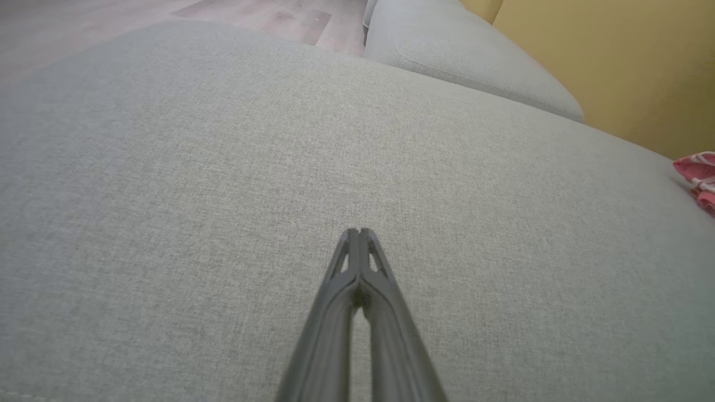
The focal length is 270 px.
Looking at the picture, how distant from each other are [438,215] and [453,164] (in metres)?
0.067

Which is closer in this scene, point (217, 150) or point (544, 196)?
point (217, 150)

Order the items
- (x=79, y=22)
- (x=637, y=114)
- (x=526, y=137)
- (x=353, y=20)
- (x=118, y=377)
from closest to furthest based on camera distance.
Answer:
(x=118, y=377), (x=526, y=137), (x=637, y=114), (x=79, y=22), (x=353, y=20)

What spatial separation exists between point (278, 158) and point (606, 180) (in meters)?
0.349

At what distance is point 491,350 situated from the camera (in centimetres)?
15.5

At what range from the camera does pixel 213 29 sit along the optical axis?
0.358 m

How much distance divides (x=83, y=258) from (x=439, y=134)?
278mm

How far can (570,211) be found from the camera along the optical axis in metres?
0.239

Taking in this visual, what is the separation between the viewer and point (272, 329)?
0.136 m

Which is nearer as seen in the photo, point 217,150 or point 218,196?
point 218,196

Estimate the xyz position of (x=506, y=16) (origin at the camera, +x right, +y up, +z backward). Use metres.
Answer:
(0.719, 0.947, -1.271)

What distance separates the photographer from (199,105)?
0.725 ft

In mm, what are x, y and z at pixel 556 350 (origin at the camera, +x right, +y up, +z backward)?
(123, -85, -163)

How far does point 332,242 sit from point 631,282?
0.788 feet

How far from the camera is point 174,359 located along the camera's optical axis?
0.120 meters

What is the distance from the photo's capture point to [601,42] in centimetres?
72.4

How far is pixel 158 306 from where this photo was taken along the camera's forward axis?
129 mm

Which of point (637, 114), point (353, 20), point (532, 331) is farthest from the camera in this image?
point (353, 20)

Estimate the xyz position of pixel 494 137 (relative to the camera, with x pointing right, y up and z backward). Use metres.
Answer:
(0.149, 0.082, -0.293)

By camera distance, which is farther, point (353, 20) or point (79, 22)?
point (353, 20)

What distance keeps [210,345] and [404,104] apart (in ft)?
0.921

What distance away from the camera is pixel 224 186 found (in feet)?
0.572

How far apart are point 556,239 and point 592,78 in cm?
81.9
